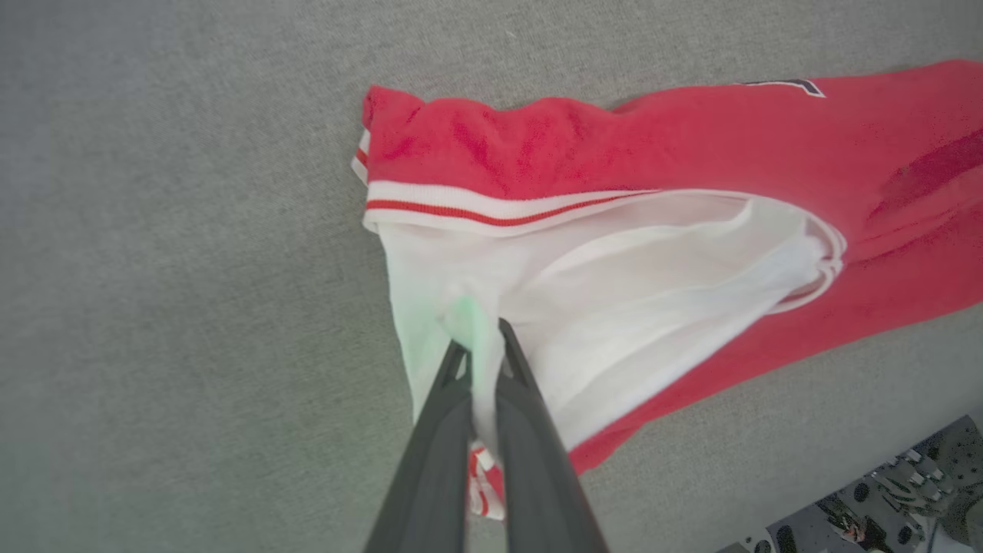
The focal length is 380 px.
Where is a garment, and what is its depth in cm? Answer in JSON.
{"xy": [701, 231], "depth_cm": 15.6}
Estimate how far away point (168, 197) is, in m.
0.153
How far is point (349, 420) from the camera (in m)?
0.162
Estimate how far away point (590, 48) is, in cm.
16.9
